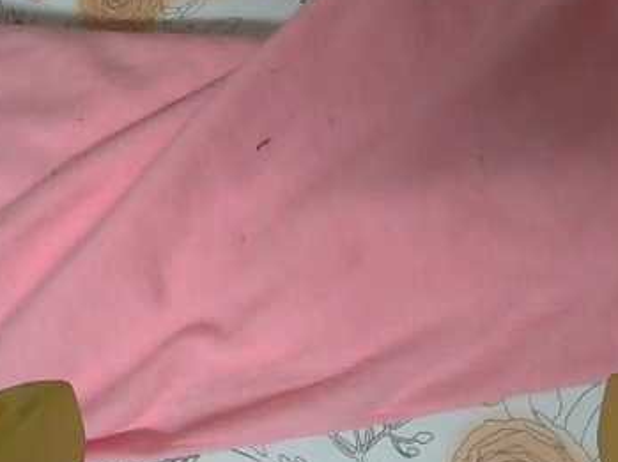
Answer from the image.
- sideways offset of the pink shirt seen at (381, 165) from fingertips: 1.4 cm to the right
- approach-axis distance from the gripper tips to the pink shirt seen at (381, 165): 11.2 cm
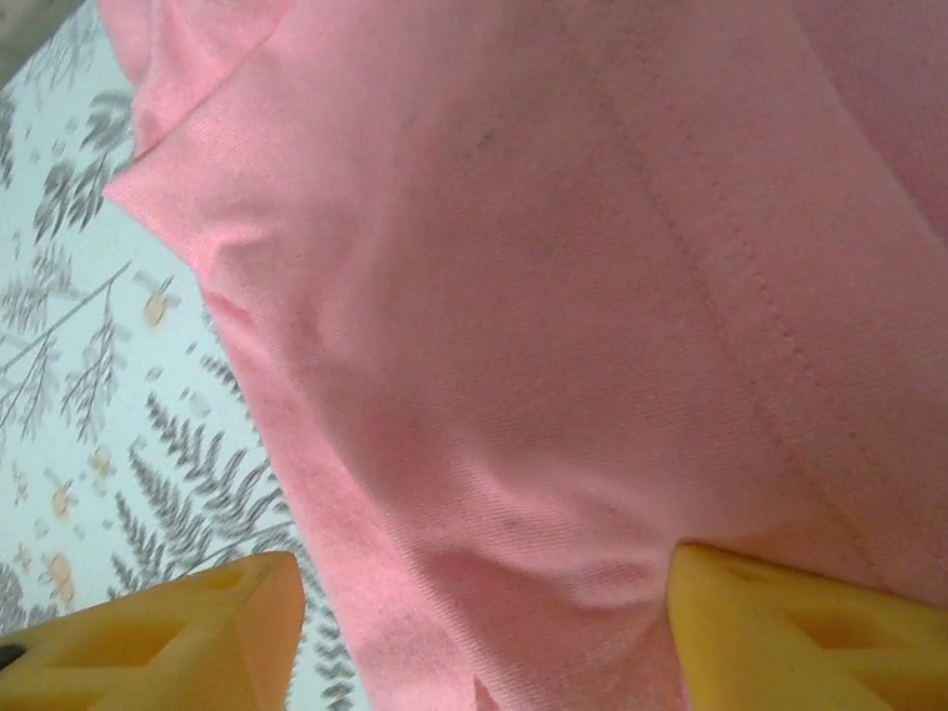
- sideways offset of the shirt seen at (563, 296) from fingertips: 1.2 cm to the right
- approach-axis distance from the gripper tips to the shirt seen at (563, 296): 1.8 cm
